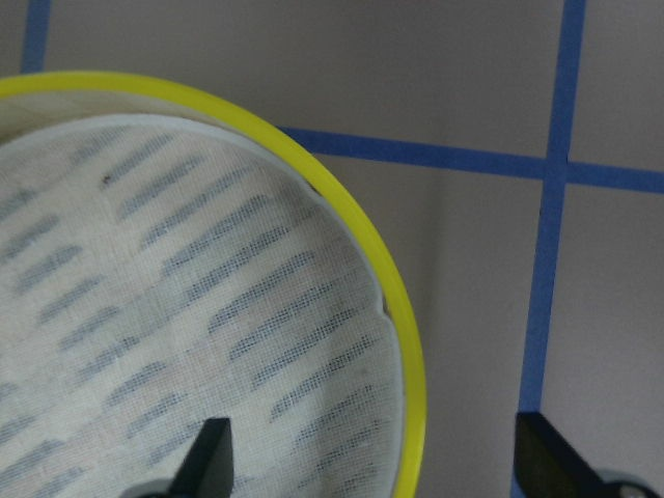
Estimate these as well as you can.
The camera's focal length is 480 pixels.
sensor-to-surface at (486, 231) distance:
0.21 m
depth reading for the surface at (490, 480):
0.21 m
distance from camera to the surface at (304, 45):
0.21 m
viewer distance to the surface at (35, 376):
0.19 m
